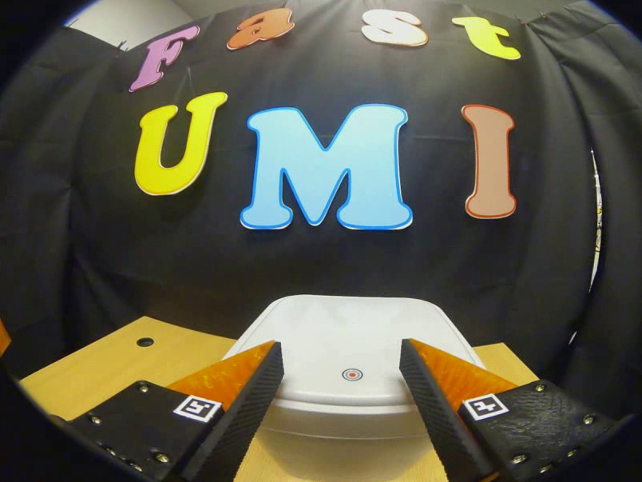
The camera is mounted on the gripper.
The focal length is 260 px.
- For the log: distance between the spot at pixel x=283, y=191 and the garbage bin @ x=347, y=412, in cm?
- ~44 cm
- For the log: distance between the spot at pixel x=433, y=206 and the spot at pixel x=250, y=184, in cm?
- ~37 cm
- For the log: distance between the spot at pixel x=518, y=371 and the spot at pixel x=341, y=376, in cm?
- ~56 cm
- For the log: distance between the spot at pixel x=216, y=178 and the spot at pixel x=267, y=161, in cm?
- ~13 cm
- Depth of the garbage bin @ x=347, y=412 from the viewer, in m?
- ~0.12 m
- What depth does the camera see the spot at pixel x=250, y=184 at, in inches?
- ~20 in
